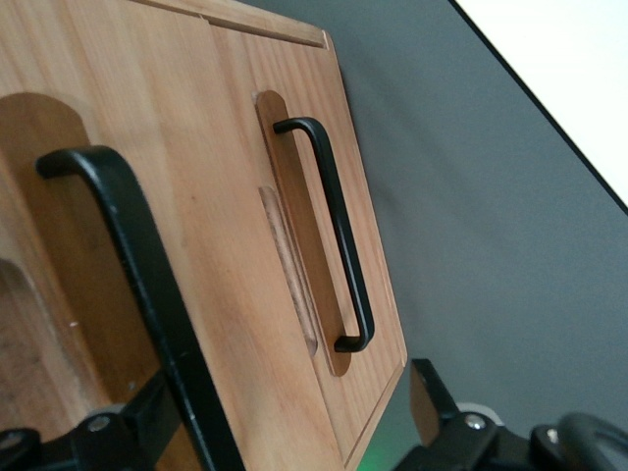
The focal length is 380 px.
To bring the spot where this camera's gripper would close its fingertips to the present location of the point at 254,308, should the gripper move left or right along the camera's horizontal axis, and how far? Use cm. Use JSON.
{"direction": "left", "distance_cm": 2.6}

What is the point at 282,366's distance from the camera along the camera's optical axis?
0.223 meters

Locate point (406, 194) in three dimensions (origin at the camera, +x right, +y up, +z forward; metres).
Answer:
(0.083, 0.039, 0.357)

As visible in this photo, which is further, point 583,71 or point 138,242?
point 583,71

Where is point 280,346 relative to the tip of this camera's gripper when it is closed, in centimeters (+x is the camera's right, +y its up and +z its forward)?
(-1.3, -1.3, 6.9)

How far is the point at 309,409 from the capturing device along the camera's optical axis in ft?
0.791

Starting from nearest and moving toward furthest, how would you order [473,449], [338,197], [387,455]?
[473,449] < [338,197] < [387,455]

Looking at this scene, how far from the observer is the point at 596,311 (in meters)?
0.309

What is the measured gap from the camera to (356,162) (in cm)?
35.5

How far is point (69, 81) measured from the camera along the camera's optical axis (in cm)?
13.7

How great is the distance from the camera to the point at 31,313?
4.77 inches

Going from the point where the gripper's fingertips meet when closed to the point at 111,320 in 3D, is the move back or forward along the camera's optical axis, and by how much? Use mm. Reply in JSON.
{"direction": "back", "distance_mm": 19}

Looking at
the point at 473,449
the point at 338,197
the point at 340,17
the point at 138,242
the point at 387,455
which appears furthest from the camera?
the point at 387,455

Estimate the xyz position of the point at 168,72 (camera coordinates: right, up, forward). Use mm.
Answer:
(-71, 78, 178)

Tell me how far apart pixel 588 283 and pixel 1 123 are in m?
0.377

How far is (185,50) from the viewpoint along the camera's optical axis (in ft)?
0.623

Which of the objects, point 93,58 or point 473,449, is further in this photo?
point 93,58

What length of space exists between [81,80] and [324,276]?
0.602 ft

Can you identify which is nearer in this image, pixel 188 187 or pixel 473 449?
pixel 473 449

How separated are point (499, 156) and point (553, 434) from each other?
0.863ft

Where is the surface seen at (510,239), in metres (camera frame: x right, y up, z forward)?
(0.165, -0.004, 0.324)

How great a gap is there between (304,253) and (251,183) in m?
0.063

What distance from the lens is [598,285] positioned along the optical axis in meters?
0.303

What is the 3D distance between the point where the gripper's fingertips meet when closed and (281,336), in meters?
0.073

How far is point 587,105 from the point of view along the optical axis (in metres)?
0.267

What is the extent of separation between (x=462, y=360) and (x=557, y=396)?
0.283 ft

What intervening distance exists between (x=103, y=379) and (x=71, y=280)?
3.7 centimetres
